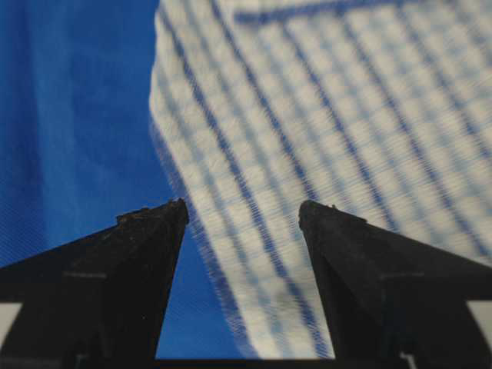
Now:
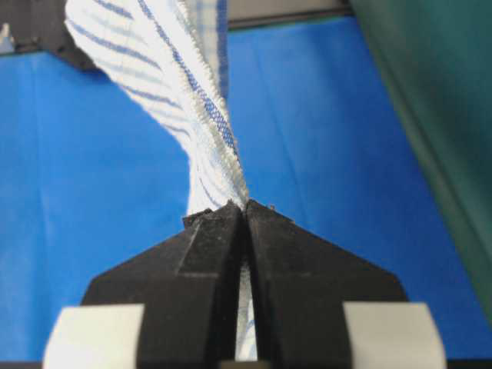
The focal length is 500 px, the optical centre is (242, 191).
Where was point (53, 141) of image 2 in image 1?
out of view
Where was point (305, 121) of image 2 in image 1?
out of view
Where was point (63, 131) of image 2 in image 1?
out of view
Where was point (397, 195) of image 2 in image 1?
out of view
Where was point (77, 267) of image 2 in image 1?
out of view
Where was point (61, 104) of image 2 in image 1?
out of view
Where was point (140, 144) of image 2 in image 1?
out of view
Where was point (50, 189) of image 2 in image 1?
out of view
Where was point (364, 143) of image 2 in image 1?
out of view
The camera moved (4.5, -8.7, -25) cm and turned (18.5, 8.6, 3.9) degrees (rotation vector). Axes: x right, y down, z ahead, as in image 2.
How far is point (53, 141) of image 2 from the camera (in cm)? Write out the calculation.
Same point in image 1: out of view, so can't triangulate
Depth ≈ 41.6 cm
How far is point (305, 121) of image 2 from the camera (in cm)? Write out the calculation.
Same point in image 1: out of view, so can't triangulate
Depth ≈ 43.8 cm
